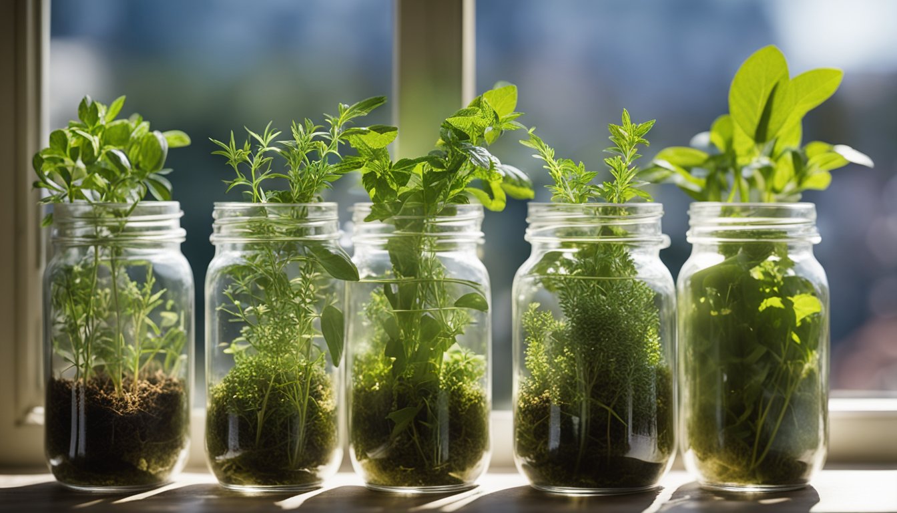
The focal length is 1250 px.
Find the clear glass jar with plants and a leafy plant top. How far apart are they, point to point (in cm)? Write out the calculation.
Clear glass jar with plants: at (753, 284), depth ≈ 71.6 cm
Leafy plant top: at (760, 139), depth ≈ 76.9 cm
Offset across the image ≈ 8.9 cm
Depth offset = 76.9 - 71.6 = 5.3 cm
Straight-line distance = sqrt(offset across the image^2 + depth offset^2) = sqrt(8.9^2 + 5.3^2) = 10.4 cm
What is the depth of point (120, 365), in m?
0.733
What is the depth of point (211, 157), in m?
0.849
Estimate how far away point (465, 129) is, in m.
0.712
